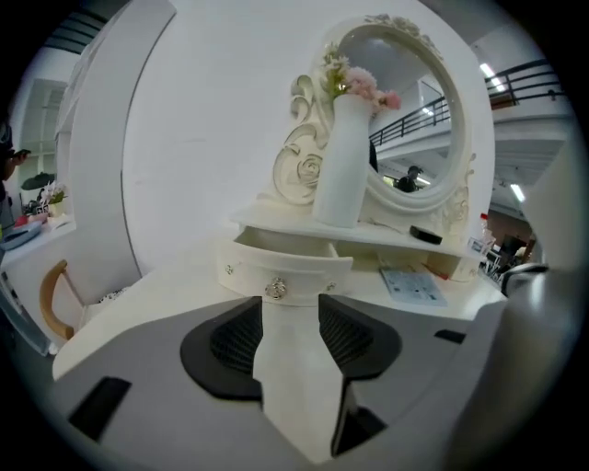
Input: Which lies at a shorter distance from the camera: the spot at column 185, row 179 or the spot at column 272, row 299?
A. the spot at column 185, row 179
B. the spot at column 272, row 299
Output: B.
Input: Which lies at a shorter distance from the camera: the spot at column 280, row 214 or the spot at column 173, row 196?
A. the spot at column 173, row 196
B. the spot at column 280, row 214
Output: B.
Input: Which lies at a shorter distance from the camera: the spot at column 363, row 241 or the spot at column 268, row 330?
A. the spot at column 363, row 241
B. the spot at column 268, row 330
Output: B.
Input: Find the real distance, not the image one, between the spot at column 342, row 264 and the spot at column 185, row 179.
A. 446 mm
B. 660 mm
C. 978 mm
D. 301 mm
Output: A.
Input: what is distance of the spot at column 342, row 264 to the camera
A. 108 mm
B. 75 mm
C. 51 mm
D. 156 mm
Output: D.
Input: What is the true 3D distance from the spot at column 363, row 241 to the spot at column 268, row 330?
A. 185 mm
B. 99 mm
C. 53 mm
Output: A.
